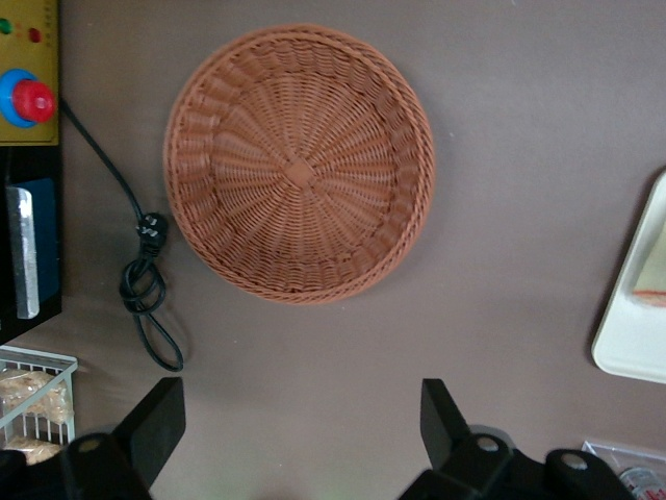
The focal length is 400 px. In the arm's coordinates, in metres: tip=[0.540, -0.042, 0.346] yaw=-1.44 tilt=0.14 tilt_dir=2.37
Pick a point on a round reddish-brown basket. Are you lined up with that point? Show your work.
Round reddish-brown basket: pixel (299, 158)
Spot straight below the gripper: (353, 230)
Error right in the image ≈ -0.063 m
Error up in the image ≈ 0.083 m
Image right, in the arm's axes = (cos(yaw), sin(yaw)) = (cos(-1.44), sin(-1.44)) = (0.130, -0.991)
Image up, in the arm's axes = (-sin(yaw), cos(yaw)) = (0.991, 0.130)
Move = error right * image right + error up * image up = -0.063 * (0.130, -0.991) + 0.083 * (0.991, 0.130) = (0.074, 0.073) m
New position = tip + move = (0.540, -0.042) + (0.074, 0.073) = (0.614, 0.031) m
Distance to move = sqrt(0.074^2 + 0.073^2) = 0.104 m
Lined up (within 0.02 m)? 0.104 >= 0.02, so no
